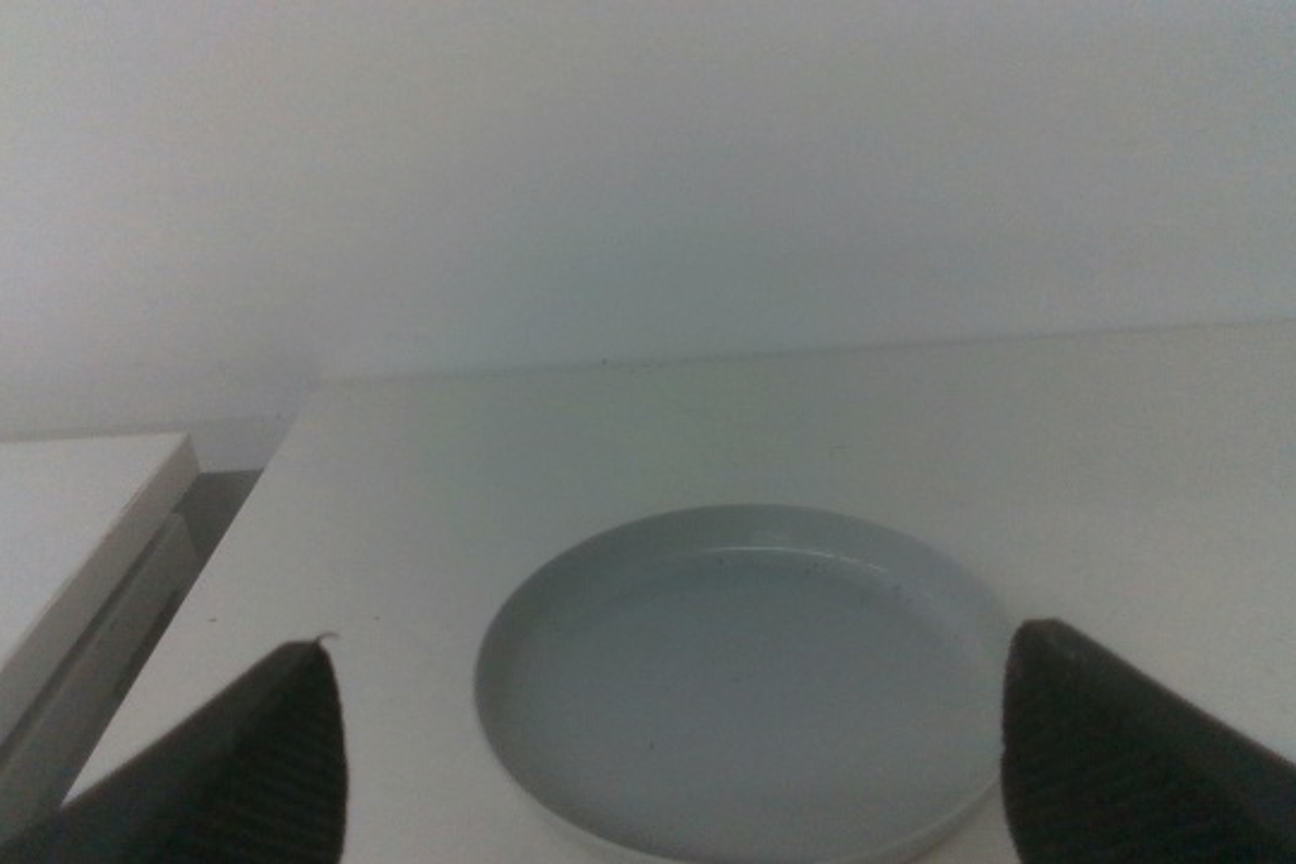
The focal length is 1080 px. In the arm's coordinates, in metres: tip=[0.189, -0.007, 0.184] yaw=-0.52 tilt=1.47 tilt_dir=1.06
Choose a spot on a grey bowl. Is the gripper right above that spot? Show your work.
Grey bowl: at (735, 685)
Spot straight below the gripper: below the picture
Gap right in the picture ≈ 0.020 m
Gap up in the picture ≈ 0.197 m
Picture right, in the arm's axes = (cos(yaw), sin(yaw)) = (cos(-0.52), sin(-0.52)) = (0.868, -0.497)
Picture up, in the arm's axes = (-sin(yaw), cos(yaw)) = (0.497, 0.868)
Move = gap right × picture right + gap up × picture up = 0.020 × (0.868, -0.497) + 0.197 × (0.497, 0.868) = (0.115, 0.161) m
New position = tip + move = (0.189, -0.007) + (0.115, 0.161) = (0.304, 0.154) m
Length of the move = √(0.115² + 0.161²) = 0.198 m
Lined up (within 0.02 m)? 0.198 ≥ 0.02, so no
